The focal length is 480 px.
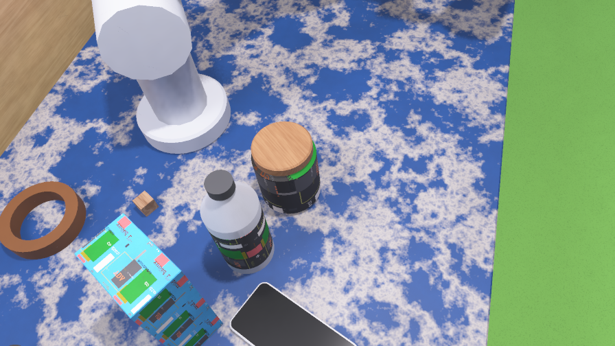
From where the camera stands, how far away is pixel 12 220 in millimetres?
663

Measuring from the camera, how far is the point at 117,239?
0.47 m

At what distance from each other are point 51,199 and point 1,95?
0.32m

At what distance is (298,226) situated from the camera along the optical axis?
640 millimetres

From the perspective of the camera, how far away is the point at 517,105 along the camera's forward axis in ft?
5.28

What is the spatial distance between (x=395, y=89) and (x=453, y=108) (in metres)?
0.10

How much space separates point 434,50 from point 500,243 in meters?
0.75

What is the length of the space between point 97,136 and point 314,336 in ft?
1.54

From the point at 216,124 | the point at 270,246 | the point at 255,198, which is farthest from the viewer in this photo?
the point at 216,124

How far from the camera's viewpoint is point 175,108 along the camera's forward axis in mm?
683

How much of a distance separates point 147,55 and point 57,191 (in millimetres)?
251

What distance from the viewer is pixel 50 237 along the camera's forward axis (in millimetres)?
637

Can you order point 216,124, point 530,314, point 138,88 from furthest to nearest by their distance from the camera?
point 530,314 > point 138,88 > point 216,124

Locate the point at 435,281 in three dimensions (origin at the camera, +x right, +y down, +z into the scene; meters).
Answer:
(0.154, 0.131, 0.581)

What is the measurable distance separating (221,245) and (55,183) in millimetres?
303

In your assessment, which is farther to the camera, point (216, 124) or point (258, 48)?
point (258, 48)

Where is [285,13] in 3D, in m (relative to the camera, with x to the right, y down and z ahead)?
(-0.041, -0.294, 0.888)

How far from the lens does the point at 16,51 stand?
2.945ft

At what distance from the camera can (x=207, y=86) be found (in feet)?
2.47

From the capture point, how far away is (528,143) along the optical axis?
152.0 centimetres

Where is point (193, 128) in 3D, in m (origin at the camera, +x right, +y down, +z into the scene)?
(-0.168, -0.066, 0.707)

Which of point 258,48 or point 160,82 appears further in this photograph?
point 258,48

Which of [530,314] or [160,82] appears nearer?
[160,82]
